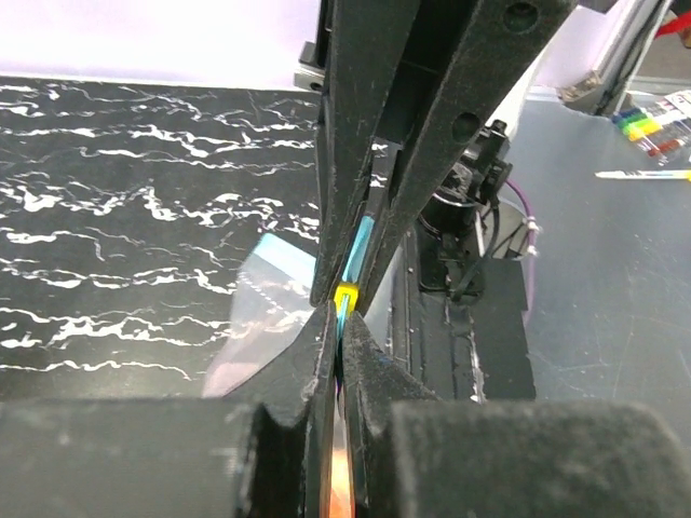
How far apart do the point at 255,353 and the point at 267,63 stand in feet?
1.507

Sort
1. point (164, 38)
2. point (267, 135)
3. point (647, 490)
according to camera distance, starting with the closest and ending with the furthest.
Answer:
1. point (647, 490)
2. point (267, 135)
3. point (164, 38)

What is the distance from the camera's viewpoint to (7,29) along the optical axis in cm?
67.6

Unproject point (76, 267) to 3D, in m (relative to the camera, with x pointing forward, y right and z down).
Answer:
(0.492, -0.286, 0.009)

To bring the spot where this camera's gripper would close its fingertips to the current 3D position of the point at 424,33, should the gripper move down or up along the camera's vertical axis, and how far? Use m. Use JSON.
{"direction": "up", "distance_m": 0.085}

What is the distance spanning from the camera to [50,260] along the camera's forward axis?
495 millimetres

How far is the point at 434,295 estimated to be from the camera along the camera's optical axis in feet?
1.622

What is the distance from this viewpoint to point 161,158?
1.941ft

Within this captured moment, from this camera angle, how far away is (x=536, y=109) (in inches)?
26.95

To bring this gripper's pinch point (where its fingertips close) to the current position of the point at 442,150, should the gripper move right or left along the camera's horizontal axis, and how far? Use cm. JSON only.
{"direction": "right", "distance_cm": 3.1}

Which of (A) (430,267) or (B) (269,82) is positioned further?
(B) (269,82)

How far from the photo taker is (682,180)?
610mm

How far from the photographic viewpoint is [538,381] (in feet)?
1.450

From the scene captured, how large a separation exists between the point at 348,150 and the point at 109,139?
57.1 centimetres

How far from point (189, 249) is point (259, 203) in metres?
0.099

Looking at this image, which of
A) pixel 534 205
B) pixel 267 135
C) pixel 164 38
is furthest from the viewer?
pixel 164 38

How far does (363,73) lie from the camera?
0.131m

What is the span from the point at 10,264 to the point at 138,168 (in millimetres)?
178

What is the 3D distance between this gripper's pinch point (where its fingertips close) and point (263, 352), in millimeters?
314

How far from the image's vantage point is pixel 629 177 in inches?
23.96

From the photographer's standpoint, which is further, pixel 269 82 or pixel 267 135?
pixel 269 82

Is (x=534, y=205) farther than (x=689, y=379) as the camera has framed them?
Yes

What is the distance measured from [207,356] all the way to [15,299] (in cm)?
21.1

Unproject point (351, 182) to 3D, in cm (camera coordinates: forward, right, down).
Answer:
(14.8, 0.2, -2.4)

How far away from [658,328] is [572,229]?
0.142 meters

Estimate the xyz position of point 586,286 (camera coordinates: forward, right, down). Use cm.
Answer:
(51.0, 26.5, 3.0)

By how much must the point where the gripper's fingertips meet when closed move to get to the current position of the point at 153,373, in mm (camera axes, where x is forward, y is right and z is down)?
(281, -176, 86)
